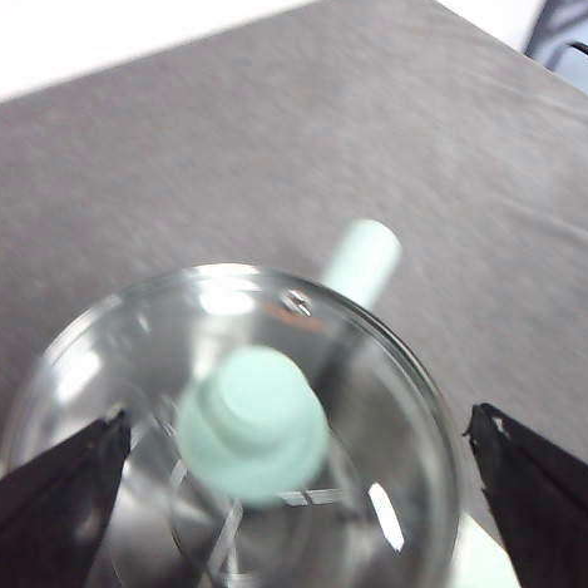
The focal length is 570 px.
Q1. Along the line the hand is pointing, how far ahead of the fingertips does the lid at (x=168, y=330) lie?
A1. 0.105 m

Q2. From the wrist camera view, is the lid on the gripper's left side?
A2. Yes

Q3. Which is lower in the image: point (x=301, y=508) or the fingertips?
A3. Point (x=301, y=508)

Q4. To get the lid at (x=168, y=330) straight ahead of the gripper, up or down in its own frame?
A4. Down

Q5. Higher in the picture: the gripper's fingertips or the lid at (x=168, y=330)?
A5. The lid at (x=168, y=330)

